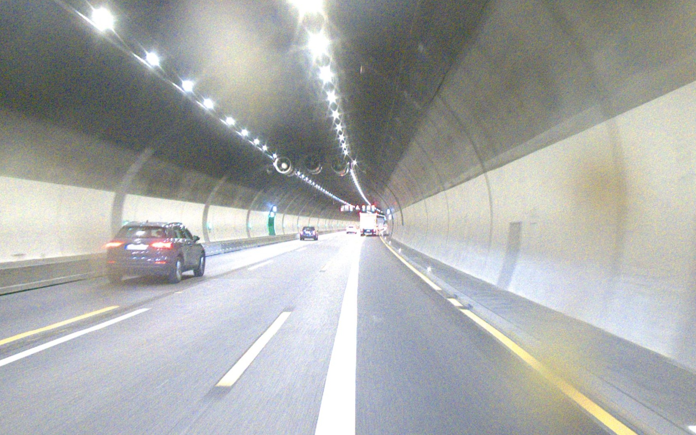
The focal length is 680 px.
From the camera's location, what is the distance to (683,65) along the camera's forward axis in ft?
24.6

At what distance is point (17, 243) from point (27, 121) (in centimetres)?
468

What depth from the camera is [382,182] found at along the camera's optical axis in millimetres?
68062

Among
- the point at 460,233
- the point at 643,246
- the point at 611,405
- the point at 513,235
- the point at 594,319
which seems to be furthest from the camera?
the point at 460,233

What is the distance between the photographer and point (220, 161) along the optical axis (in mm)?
51262

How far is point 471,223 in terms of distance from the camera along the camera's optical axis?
23.7 m

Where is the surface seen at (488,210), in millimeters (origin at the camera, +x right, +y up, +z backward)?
(4227, 197, -20344)

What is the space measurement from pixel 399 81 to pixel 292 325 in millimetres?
13247

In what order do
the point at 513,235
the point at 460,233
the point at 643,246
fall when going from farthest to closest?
1. the point at 460,233
2. the point at 513,235
3. the point at 643,246

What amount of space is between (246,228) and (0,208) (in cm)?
5093

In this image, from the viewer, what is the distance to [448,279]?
64.0 ft

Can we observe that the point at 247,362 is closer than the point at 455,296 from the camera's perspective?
Yes

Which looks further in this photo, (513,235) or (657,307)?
(513,235)

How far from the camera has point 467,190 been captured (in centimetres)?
2378

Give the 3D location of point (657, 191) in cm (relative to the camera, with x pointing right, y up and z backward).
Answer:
(404, 33, -875)

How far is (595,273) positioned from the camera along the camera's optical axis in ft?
35.5

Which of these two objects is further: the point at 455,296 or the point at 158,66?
the point at 158,66

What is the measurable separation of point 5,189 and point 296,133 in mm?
28456

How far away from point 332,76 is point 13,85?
11603 mm

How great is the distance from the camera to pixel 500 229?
61.0 feet

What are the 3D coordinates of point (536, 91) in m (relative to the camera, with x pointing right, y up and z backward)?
(3.52, 2.25, -12.65)

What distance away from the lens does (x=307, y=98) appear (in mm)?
37507

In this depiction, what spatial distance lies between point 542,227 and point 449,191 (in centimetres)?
1407
